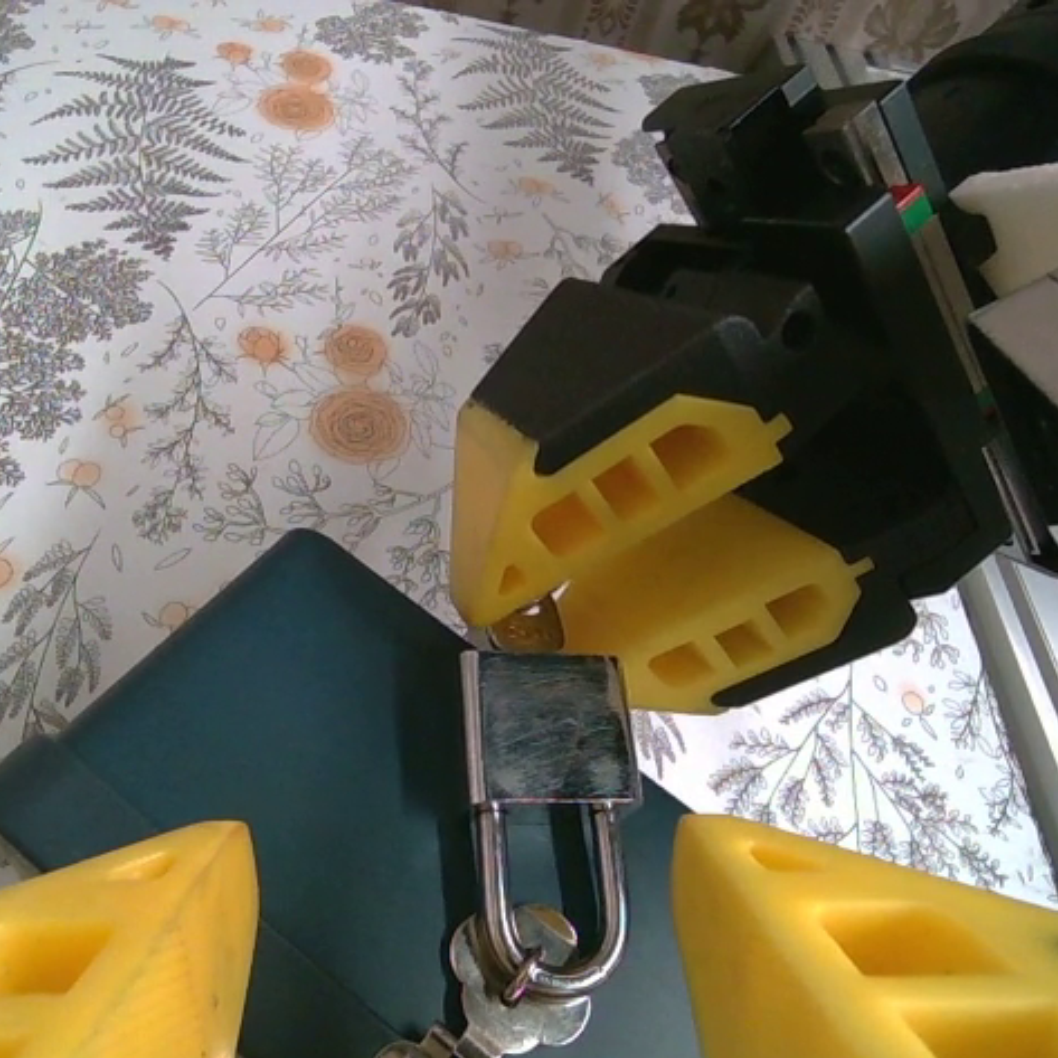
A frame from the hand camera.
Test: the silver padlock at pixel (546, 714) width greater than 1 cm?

yes

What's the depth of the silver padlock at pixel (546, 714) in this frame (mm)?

143 mm

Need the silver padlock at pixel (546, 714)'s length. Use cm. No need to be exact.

5 cm

